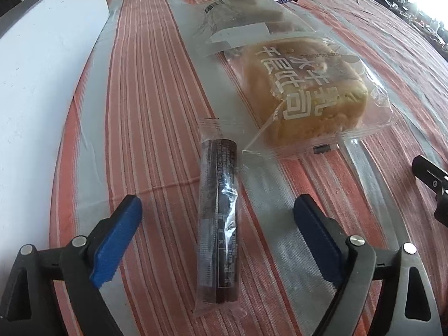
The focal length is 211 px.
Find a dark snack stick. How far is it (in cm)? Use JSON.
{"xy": [219, 223], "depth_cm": 9.6}
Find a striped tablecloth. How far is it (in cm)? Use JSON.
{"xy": [145, 96], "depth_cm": 16.3}
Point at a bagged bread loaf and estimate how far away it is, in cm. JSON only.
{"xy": [306, 89], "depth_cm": 9.9}
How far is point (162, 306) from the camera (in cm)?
8.2
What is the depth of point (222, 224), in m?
0.096
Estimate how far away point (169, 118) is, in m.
0.150
